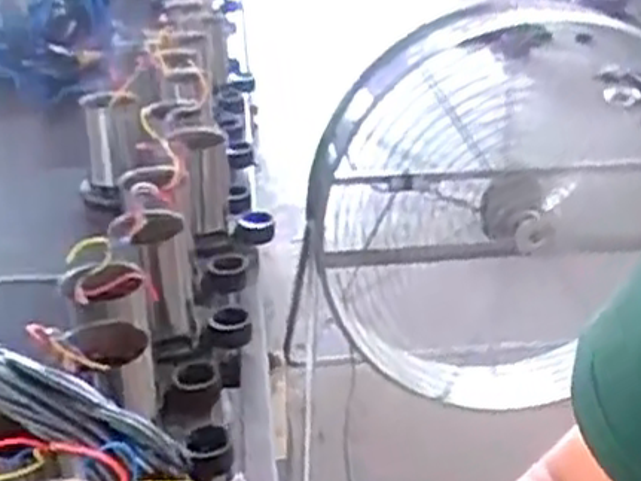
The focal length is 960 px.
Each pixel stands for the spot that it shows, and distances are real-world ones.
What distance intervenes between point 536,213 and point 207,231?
0.694m

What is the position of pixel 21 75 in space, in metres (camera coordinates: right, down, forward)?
(-0.668, -0.369, 2.158)

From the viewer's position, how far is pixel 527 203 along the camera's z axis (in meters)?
1.814

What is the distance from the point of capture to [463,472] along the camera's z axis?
6.490 ft

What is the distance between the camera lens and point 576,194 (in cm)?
181.8

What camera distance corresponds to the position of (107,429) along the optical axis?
0.766m

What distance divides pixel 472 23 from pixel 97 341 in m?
1.060

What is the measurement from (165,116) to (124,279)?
17.59 inches

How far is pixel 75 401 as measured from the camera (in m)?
0.784

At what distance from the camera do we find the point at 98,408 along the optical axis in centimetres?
76.6

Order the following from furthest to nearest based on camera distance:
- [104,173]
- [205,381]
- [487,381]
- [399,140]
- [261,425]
1. [487,381]
2. [399,140]
3. [104,173]
4. [261,425]
5. [205,381]

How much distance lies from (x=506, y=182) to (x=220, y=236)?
0.621 meters

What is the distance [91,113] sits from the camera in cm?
162.0

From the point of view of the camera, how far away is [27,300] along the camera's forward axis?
1384mm

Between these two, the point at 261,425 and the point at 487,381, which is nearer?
the point at 261,425

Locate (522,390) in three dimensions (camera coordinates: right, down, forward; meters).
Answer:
(0.420, 0.312, 1.997)

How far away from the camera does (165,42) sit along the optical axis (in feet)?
5.940

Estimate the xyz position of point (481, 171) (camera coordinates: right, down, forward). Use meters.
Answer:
(0.290, -0.124, 1.746)

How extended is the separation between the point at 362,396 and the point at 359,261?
268mm

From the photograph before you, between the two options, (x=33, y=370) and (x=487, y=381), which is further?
(x=487, y=381)

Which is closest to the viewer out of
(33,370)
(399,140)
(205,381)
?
(33,370)

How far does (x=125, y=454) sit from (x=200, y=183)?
2.016 feet
